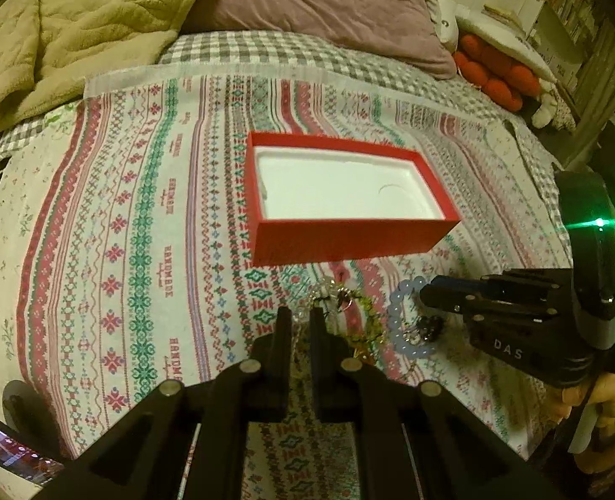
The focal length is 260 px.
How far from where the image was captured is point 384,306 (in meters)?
0.21

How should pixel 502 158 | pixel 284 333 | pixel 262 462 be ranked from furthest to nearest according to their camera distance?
pixel 502 158 > pixel 262 462 > pixel 284 333

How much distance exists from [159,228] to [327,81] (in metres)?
0.32

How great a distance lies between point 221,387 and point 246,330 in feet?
0.34

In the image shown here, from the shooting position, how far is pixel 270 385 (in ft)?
0.24

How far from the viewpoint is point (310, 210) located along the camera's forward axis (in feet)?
0.63

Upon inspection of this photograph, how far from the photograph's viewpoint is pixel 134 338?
0.14m

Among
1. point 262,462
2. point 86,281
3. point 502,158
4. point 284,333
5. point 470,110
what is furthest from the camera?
point 470,110

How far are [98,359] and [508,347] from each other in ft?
0.84

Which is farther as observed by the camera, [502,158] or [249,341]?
[502,158]

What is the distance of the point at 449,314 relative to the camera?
0.22 metres

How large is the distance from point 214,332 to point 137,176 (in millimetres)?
167

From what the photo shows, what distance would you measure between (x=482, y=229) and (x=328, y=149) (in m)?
0.24

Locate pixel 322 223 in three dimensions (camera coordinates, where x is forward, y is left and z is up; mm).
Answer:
(161, -9, 17)

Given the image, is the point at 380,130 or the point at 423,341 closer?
the point at 423,341

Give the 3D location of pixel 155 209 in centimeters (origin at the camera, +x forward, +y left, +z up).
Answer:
(19.0, 12.8, 3.4)

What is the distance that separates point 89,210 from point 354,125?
344 millimetres

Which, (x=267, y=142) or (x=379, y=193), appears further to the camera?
(x=379, y=193)

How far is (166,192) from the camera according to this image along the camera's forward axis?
7.91 inches

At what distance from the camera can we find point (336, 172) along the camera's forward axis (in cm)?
22.1

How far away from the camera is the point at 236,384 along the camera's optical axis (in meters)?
0.07

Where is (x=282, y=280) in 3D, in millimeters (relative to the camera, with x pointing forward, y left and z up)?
(195, 19, -23)

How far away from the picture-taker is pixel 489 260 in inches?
10.44
